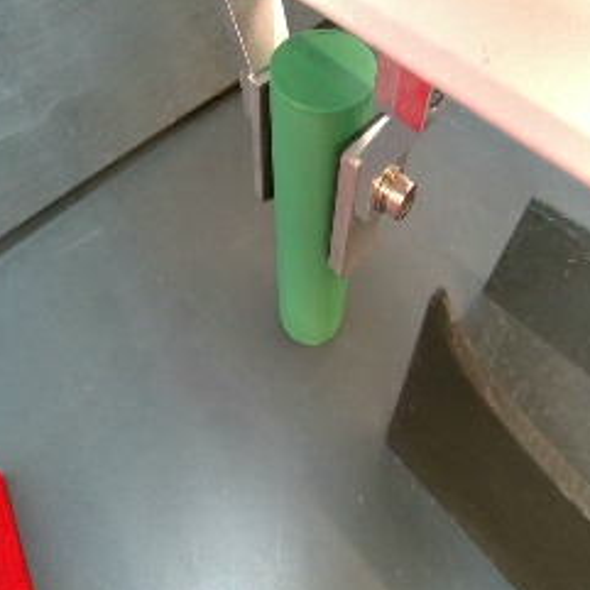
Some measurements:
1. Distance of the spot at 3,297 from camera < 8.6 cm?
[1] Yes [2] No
[2] No
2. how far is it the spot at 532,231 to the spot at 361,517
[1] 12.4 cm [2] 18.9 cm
[1] 12.4 cm
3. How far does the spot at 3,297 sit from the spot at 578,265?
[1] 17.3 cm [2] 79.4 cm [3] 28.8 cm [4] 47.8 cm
[3] 28.8 cm
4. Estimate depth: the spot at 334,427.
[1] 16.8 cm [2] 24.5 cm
[1] 16.8 cm
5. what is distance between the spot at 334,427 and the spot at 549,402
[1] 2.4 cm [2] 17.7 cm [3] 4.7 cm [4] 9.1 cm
[4] 9.1 cm
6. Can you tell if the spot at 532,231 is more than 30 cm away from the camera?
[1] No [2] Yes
[1] No
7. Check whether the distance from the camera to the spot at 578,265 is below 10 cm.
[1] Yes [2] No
[2] No
